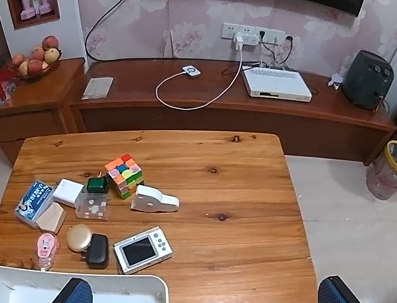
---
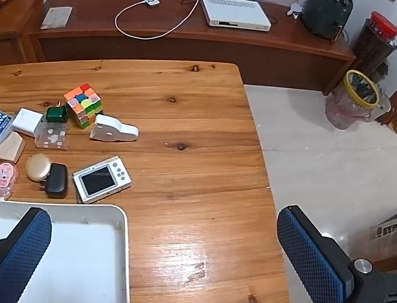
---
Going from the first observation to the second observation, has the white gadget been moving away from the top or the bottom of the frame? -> The bottom
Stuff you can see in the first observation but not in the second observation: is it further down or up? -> Up
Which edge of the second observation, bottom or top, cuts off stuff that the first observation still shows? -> Top
